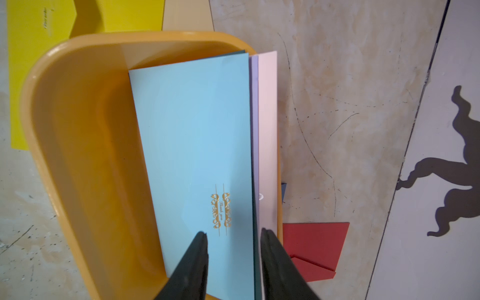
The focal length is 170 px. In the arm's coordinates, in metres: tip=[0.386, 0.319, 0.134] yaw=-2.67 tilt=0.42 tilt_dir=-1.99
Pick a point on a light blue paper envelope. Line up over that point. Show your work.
Light blue paper envelope: at (192, 97)
Where the gripper would land: (215, 196)
Error right in the picture: about -0.016 m
Error up in the picture: about 0.075 m
Picture right, in the arm's axes = (cos(yaw), sin(yaw)) = (cos(-2.67), sin(-2.67)) = (-0.891, -0.454)
Picture up, in the arm's axes = (-sin(yaw), cos(yaw)) = (0.454, -0.891)
Move = error right * picture right + error up * picture up = -0.016 * (-0.891, -0.454) + 0.075 * (0.454, -0.891) = (0.048, -0.060) m
Target = tip + move = (0.386, 0.319) + (0.048, -0.060) = (0.434, 0.259) m
Distance to move = sqrt(0.048^2 + (-0.060)^2) = 0.077 m
Lined up before the move (within 0.02 m)? 0.077 >= 0.02, so no
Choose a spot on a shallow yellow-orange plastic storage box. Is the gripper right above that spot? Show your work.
Shallow yellow-orange plastic storage box: at (79, 118)
Where the gripper would land: (215, 196)
Error right in the picture: about -0.098 m
Error up in the picture: about 0.060 m
Picture right, in the arm's axes = (cos(yaw), sin(yaw)) = (cos(-2.67), sin(-2.67)) = (-0.891, -0.454)
Picture up, in the arm's axes = (-sin(yaw), cos(yaw)) = (0.454, -0.891)
Move = error right * picture right + error up * picture up = -0.098 * (-0.891, -0.454) + 0.060 * (0.454, -0.891) = (0.115, -0.009) m
Target = tip + move = (0.386, 0.319) + (0.115, -0.009) = (0.501, 0.310) m
Distance to move = sqrt(0.115^2 + (-0.009)^2) = 0.115 m
Lined up (within 0.02 m)? 0.115 >= 0.02, so no
